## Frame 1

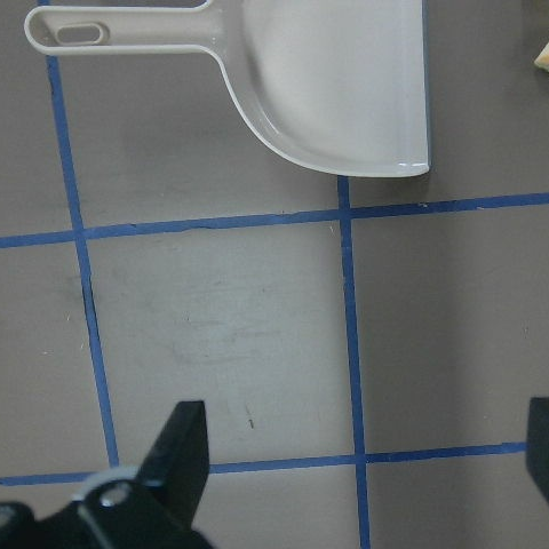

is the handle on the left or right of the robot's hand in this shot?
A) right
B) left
B) left
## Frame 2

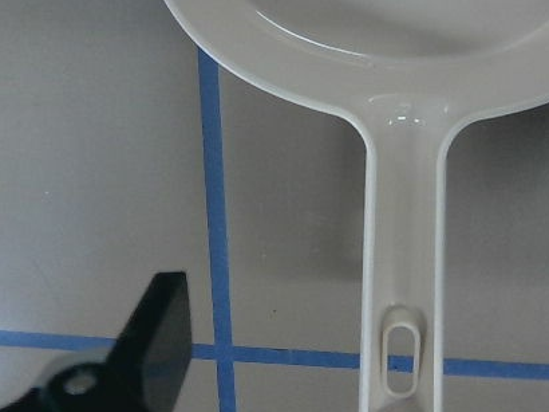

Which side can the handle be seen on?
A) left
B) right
B) right
